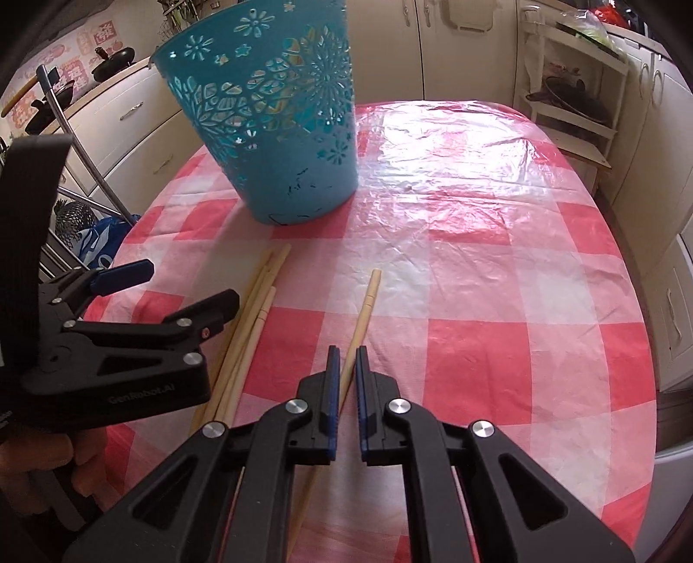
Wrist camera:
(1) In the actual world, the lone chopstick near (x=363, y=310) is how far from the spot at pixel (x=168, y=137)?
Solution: 137 cm
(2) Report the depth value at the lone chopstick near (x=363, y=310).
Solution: 15 cm
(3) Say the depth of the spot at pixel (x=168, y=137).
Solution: 90 cm
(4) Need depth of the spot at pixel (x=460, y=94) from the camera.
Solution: 77 cm
